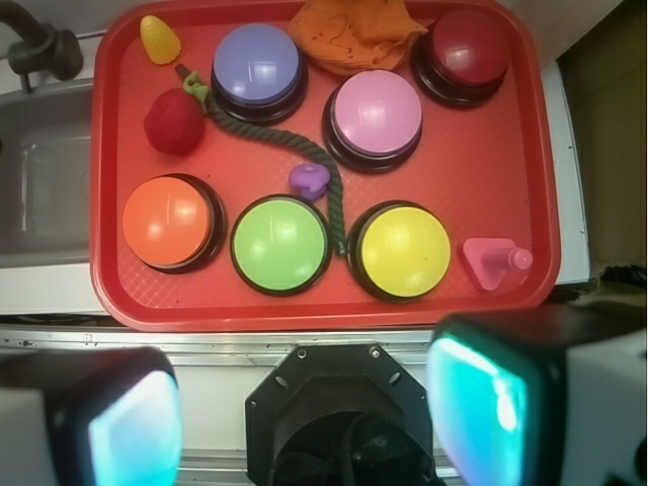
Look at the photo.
The red ball at (174, 123) — depth? Answer: 25.2 cm
Give the 3D distance separating the point at (350, 278) and the red ball at (174, 123). Answer: 18.5 cm
I'd like the distance from the camera to the point at (33, 171). Answer: 29.0 cm
